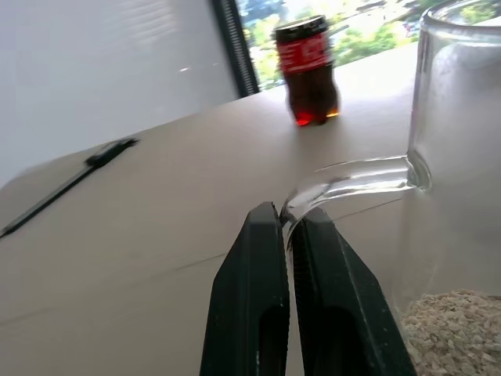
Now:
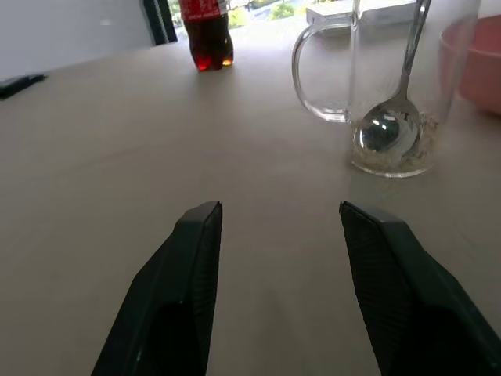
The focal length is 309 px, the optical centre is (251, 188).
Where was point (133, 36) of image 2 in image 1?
[214, 86]
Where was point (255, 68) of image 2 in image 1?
[369, 119]
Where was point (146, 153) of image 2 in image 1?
hidden
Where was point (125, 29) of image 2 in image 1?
[206, 80]
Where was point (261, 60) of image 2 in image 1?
[373, 108]
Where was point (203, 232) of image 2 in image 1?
on the gripper
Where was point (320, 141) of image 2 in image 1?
out of view
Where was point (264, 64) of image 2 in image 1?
[379, 113]
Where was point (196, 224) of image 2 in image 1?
on the gripper
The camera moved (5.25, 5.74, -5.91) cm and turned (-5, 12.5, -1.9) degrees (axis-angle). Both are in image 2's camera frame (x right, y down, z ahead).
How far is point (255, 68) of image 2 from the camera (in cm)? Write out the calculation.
Match in image 1: (369, 119)
Lens distortion: small
Corrected for the turn = (369, 119) rotated by (5, -12.5, 1.9) degrees = (301, 98)
Disparity in x = 301 − 255 = 46 px
Pixels from centre = 301 − 251 = 50 px
Depth = (focal length × move right − pixels from centre × move ahead) ÷ disparity = (309 × 5.25 − 50 × (-5.91)) ÷ 46 = (1622.25 − (-295.5)) ÷ 46 = 1917.75 ÷ 46 = 41.7 cm
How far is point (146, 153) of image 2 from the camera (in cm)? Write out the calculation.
Match in image 1: hidden, so can't triangulate
Depth by eye ≈ 26.4 cm
